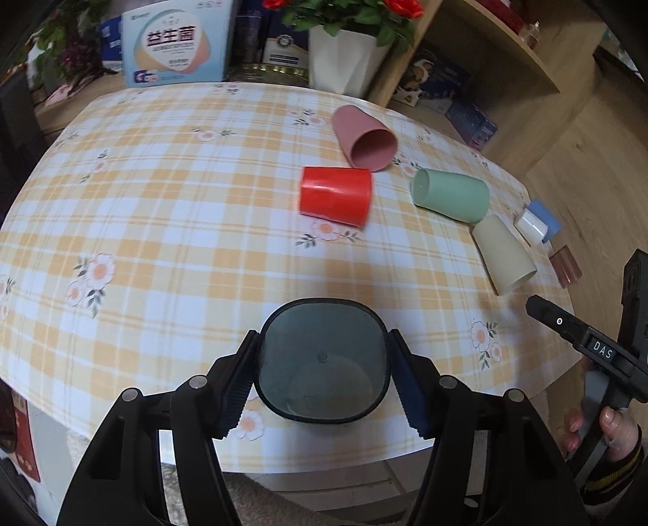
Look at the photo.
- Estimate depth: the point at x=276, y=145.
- 306 millimeters
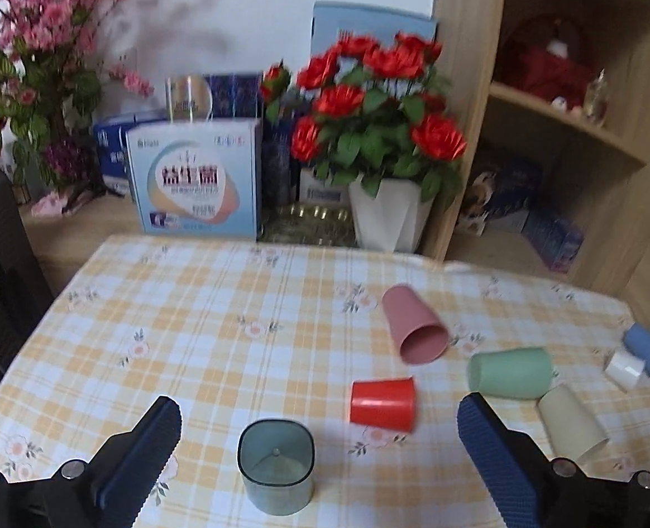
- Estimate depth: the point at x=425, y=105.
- 439 millimeters
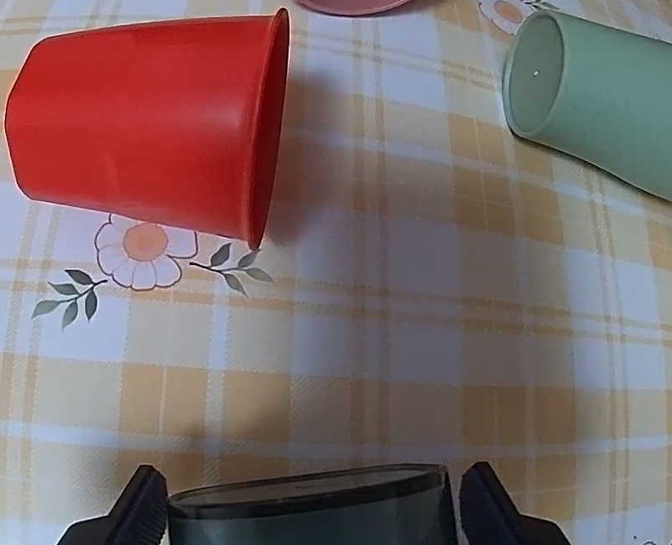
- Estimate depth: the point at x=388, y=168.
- 178 millimeters
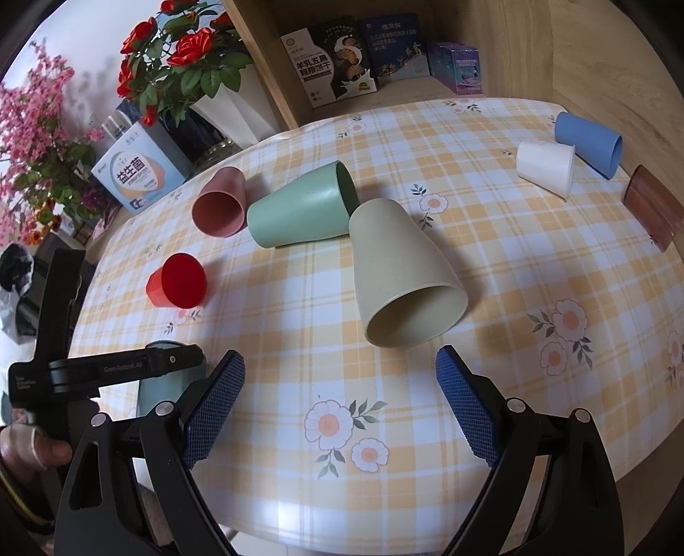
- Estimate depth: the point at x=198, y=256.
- 338 millimeters
